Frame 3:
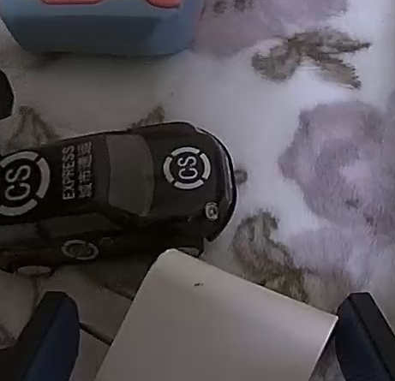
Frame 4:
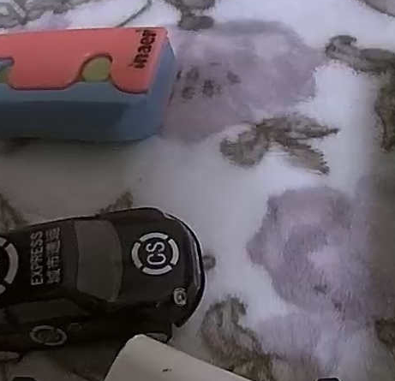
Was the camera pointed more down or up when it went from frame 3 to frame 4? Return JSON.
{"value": "up"}
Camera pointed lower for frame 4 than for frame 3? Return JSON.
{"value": "no"}
